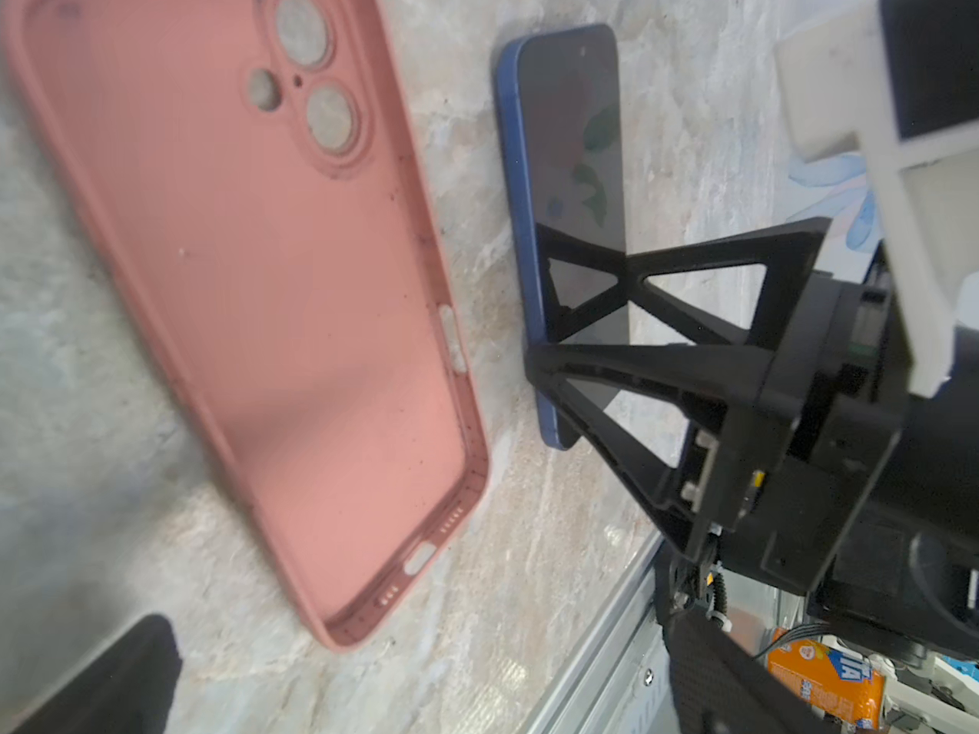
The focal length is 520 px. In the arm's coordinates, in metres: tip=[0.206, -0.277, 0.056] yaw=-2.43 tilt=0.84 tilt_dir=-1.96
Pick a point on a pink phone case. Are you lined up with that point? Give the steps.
Pink phone case: at (269, 244)
Where the gripper would land if it went straight down: (289, 553)
Gap right in the image ≈ -0.002 m
Gap up in the image ≈ 0.069 m
Image right, in the arm's axes = (cos(yaw), sin(yaw)) = (cos(-2.43), sin(-2.43)) = (-0.757, -0.653)
Image up, in the arm's axes = (-sin(yaw), cos(yaw)) = (0.653, -0.757)
Move = gap right · image right + gap up · image up = -0.002 · (-0.757, -0.653) + 0.069 · (0.653, -0.757) = (0.047, -0.051) m
New position = tip + move = (0.206, -0.277) + (0.047, -0.051) = (0.253, -0.328) m
Distance to move = √(0.047² + (-0.051)²) = 0.069 m
Lined up (within 0.02 m)? 0.069 ≥ 0.02, so no
